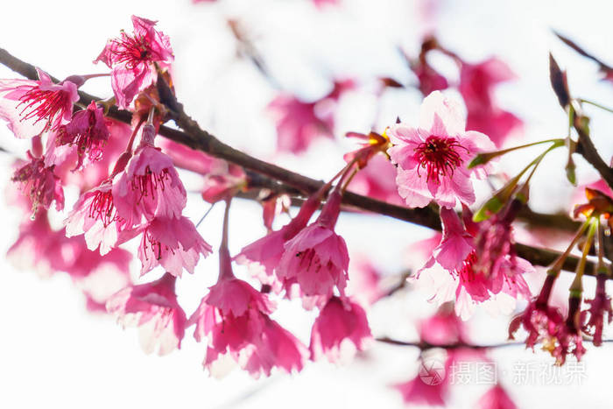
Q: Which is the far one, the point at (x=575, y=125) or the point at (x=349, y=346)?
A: point at (x=349, y=346)
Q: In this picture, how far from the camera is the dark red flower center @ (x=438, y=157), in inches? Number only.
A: 8.8
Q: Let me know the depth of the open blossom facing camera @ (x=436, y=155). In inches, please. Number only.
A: 8.8
